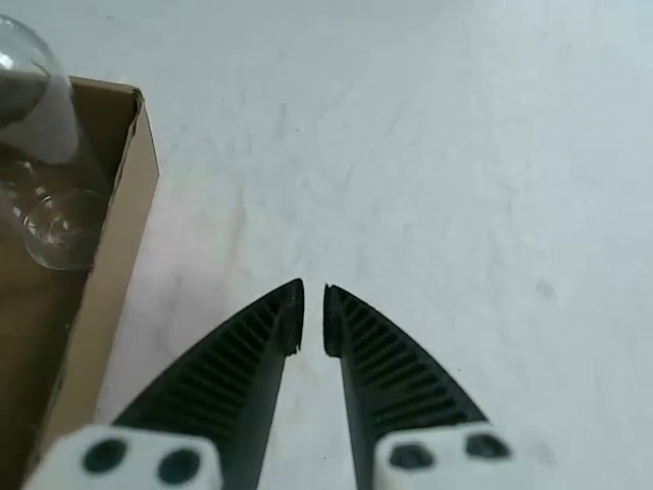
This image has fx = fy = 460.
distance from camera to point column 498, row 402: 19 cm
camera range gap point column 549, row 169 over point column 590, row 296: 4 cm
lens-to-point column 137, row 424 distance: 8 cm
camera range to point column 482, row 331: 21 cm
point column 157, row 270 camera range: 20 cm
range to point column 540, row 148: 28 cm
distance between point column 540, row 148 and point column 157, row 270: 23 cm
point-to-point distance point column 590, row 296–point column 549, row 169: 8 cm
